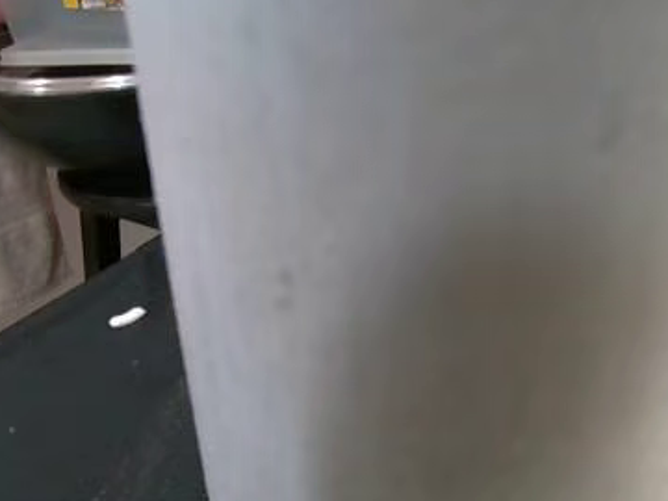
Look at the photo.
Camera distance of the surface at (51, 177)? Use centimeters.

84.2 cm, roughly.

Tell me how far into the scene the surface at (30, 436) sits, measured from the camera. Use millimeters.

Maybe 320 mm.

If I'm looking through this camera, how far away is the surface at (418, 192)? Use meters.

Approximately 0.045 m.

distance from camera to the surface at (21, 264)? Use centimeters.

I'd say 83.1 cm.

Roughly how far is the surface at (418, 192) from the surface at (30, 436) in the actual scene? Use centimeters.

Estimated: 31.7 cm.

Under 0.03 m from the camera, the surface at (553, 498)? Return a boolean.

False

